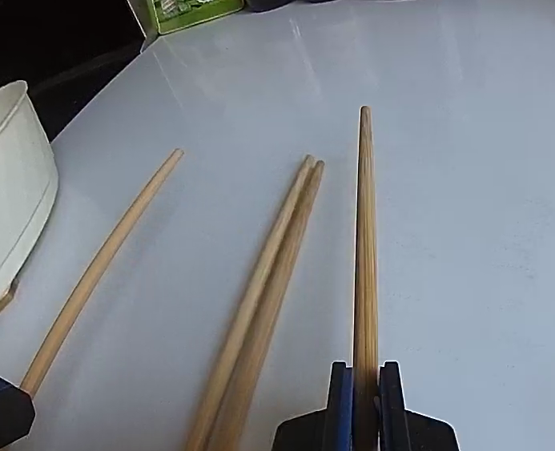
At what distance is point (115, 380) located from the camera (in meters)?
0.20

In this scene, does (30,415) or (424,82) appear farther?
(424,82)

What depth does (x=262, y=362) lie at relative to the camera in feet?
0.57

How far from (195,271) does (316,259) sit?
6.0 centimetres

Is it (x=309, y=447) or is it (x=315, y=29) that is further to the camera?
(x=315, y=29)

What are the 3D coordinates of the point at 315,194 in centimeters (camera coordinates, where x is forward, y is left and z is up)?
(23.1, -1.8, 1.5)

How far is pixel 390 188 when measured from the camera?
217mm

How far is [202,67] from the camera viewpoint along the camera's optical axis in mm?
425

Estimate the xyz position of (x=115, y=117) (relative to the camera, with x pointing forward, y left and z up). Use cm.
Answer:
(42.0, 14.7, 9.7)

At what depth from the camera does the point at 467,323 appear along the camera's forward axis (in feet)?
0.50

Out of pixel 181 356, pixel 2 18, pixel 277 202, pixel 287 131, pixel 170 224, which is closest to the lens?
pixel 181 356

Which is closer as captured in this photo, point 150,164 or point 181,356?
point 181,356

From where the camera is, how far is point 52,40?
0.61 m

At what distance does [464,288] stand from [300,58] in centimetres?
25.2

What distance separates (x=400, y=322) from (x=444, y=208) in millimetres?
57

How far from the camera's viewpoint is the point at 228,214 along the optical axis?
247mm

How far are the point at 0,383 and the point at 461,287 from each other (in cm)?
16.9

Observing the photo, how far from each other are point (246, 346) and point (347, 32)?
0.932ft

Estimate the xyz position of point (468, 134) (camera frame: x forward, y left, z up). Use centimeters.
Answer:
(22.4, -9.2, 4.6)

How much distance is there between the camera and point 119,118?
0.42 m

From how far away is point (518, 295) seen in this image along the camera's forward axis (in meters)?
0.15

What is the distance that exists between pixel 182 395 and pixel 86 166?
9.80 inches

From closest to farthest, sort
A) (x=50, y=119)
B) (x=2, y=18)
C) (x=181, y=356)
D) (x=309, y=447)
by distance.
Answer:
(x=309, y=447) → (x=181, y=356) → (x=50, y=119) → (x=2, y=18)
